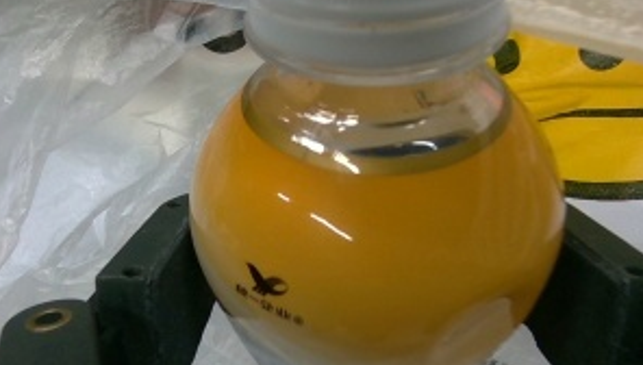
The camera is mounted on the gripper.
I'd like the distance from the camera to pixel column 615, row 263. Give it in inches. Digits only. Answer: 2.8
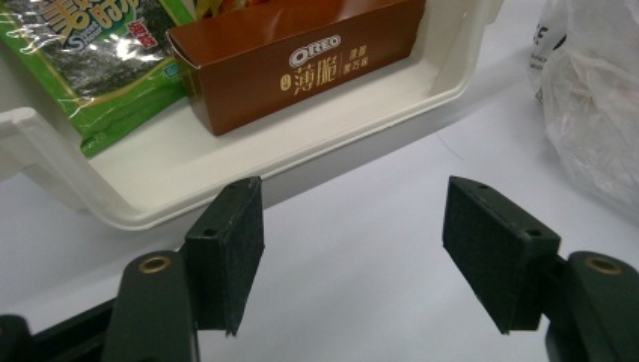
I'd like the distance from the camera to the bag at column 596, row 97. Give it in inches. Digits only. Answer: 7.3
